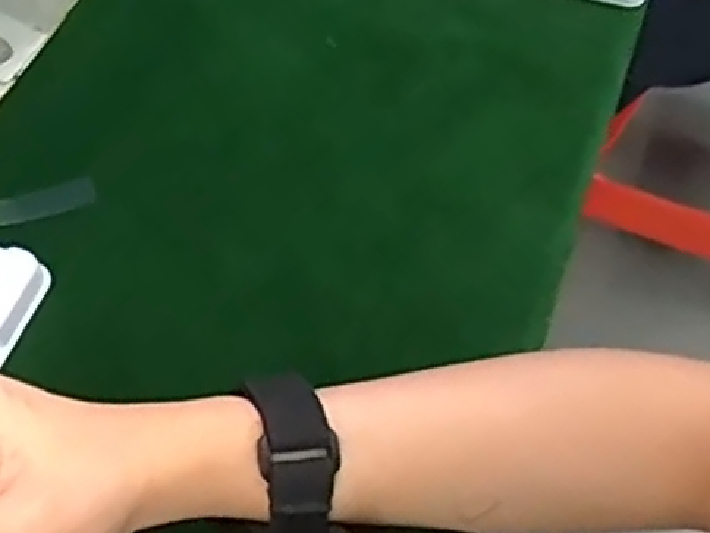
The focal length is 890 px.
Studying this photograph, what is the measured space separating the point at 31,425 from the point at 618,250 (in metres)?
1.04

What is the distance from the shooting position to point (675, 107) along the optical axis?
4.636 ft

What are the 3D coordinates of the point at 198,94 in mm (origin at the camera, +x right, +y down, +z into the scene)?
(-81, -89, 451)

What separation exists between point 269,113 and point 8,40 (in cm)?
16.0

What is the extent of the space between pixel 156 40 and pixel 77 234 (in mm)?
127

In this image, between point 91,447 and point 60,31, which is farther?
point 60,31

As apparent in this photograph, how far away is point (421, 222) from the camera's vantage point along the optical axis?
0.43 m

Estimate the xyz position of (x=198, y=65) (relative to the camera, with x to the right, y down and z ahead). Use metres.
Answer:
(-0.083, -0.107, 0.464)

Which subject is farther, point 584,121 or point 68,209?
point 584,121

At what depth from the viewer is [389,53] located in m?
0.48

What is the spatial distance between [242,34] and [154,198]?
0.12 metres

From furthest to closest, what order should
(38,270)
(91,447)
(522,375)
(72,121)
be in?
(72,121), (38,270), (522,375), (91,447)

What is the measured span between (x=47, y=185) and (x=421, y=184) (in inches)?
7.19

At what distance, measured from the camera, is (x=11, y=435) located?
0.25 m

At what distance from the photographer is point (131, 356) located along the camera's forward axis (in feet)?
1.25

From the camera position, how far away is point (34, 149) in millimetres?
432

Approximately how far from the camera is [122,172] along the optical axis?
0.43m

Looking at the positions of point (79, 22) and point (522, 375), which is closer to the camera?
point (522, 375)

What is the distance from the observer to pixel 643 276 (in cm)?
122.7

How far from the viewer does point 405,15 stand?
49.4cm

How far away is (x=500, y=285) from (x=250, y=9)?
20.9cm

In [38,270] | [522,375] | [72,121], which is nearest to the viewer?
[522,375]

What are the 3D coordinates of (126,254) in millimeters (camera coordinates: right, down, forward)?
(-106, -5, 407)
